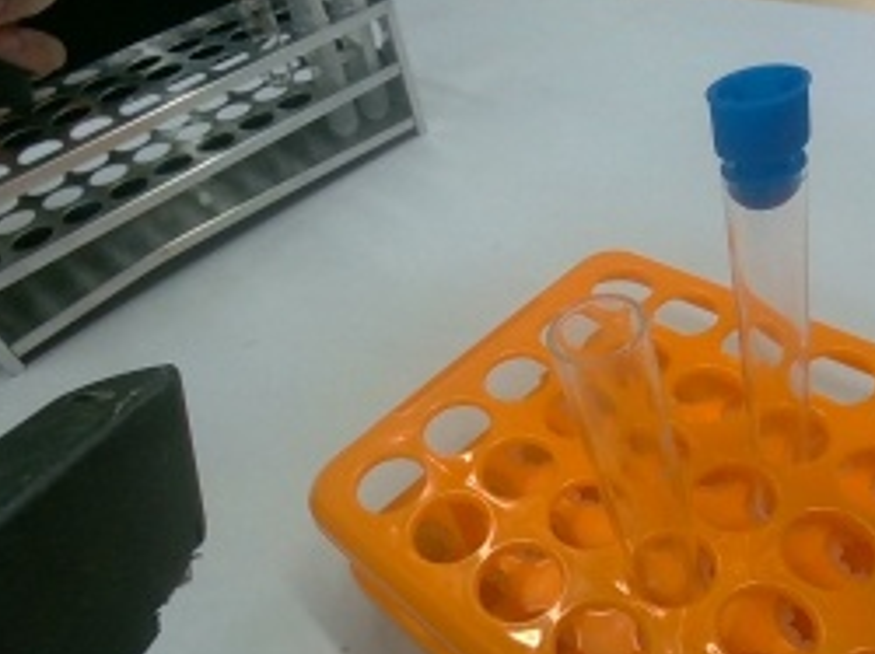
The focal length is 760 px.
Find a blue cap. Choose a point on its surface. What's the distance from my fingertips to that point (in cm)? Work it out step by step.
Where the fingertips would meet: at (576, 439), depth ≈ 11.2 cm
Blue cap: at (757, 96), depth ≈ 12.1 cm
Ahead = object depth − fingertip depth = 12.1 − 11.2 = 0.9 cm
Right of the fingertips ≈ 3.0 cm
Down from the fingertips ≈ -5.4 cm
Straight-line distance = √(ahead² + right² + down²) = √(0.9² + 3.0² + (-5.4)²) = 6.2 cm
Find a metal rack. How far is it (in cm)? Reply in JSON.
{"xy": [78, 211], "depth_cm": 34.4}
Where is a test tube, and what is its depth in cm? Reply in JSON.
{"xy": [603, 351], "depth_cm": 11.1}
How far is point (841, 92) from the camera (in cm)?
38.3
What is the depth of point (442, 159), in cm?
40.2
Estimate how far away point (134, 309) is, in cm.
35.3
